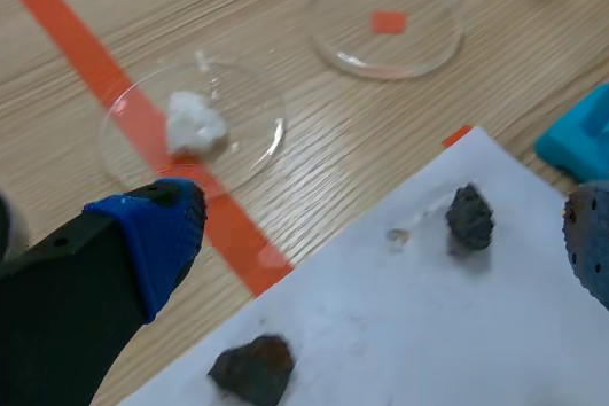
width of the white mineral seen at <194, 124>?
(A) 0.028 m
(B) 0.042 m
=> A
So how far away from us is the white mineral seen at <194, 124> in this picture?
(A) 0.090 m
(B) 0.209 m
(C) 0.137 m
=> B
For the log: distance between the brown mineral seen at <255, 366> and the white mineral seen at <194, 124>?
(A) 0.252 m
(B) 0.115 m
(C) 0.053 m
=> B
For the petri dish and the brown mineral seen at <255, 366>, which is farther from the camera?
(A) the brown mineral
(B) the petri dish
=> B
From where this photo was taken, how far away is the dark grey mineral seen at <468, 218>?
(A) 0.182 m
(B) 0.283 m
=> A
